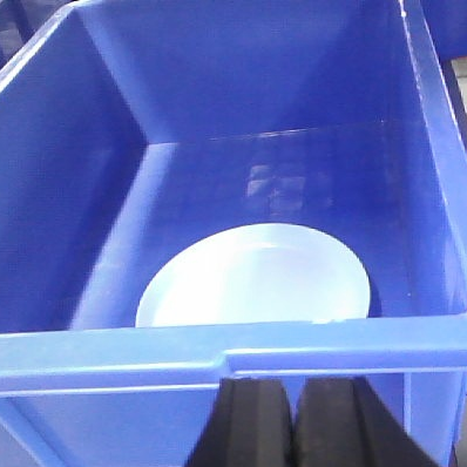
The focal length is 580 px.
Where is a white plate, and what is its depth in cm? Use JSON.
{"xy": [252, 281], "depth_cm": 49.5}
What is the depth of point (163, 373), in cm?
24.5
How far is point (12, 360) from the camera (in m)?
0.256
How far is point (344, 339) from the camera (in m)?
0.239
